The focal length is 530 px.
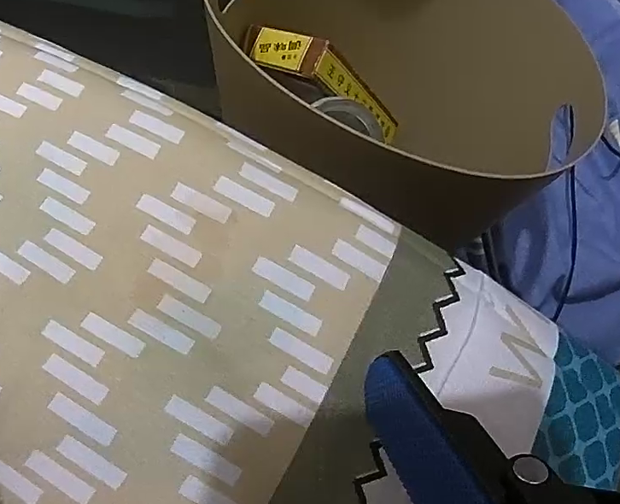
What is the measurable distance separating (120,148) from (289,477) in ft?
0.311

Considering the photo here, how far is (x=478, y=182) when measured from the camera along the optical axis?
18.2cm

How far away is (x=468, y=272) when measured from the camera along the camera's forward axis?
0.144 meters

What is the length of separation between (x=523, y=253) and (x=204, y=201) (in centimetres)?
36.0

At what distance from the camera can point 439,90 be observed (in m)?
0.343

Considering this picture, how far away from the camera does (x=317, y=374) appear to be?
11.8 cm

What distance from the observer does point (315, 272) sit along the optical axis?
130mm

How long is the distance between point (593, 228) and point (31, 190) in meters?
0.474

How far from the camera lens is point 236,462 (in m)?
0.106

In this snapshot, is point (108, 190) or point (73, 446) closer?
point (73, 446)

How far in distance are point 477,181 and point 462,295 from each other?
0.057 meters

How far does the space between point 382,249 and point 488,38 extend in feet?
0.779

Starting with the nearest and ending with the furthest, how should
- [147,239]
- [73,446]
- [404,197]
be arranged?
[73,446] → [147,239] → [404,197]

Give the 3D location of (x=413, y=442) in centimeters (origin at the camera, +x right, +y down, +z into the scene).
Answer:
(2.2, 3.6, 9.6)

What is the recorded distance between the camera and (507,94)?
0.306 metres

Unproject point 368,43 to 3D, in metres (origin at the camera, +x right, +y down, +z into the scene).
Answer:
(0.047, -0.142, 0.346)

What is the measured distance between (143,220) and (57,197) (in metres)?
0.024

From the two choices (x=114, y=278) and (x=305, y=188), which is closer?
(x=114, y=278)

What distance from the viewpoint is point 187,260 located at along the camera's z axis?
0.124 metres

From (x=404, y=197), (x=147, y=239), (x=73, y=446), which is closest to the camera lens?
(x=73, y=446)

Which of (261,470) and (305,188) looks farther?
(305,188)

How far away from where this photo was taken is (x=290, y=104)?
0.177 m

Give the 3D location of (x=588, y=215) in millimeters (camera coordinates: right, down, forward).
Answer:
(269, -28, 447)
